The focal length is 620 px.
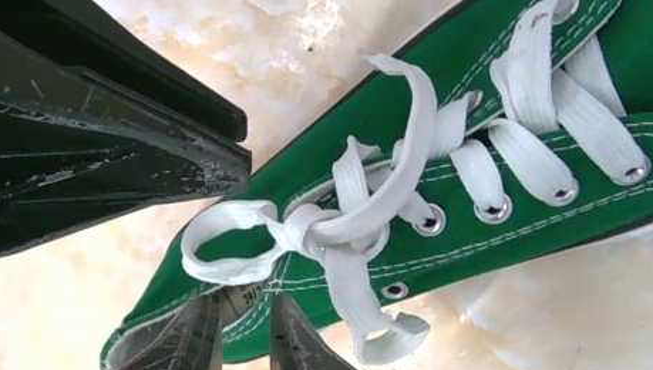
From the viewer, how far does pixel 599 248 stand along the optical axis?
0.701ft

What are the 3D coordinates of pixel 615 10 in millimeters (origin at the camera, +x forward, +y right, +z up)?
(168, 73, 44)

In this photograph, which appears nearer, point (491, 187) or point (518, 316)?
point (491, 187)

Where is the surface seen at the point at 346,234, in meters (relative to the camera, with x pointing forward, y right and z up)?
(0.165, 0.005, -0.013)

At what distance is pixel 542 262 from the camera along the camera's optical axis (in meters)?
0.221

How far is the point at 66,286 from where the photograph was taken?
32.7 centimetres

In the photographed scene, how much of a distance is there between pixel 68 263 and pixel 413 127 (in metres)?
0.232

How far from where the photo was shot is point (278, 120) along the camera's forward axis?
26.1cm

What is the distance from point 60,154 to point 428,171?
9.8 cm

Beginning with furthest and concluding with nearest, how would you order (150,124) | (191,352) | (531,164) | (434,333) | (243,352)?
(434,333) → (243,352) → (531,164) → (150,124) → (191,352)

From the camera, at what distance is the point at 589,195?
0.559 ft

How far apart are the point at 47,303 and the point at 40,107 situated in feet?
0.814

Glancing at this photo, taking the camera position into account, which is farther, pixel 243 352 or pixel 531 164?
pixel 243 352

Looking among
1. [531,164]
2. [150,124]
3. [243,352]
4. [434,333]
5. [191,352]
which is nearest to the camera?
[191,352]

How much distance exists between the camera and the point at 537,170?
0.541 ft

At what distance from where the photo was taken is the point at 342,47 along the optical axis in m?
0.247

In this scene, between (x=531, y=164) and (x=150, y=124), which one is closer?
(x=150, y=124)

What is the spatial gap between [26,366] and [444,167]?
0.974ft

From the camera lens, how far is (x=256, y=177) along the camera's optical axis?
23.1 centimetres

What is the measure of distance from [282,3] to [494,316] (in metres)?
0.148

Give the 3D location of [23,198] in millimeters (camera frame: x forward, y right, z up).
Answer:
(155, -80, -3)

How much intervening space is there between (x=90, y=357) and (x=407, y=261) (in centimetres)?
22.0

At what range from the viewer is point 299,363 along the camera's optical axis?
9.8 cm
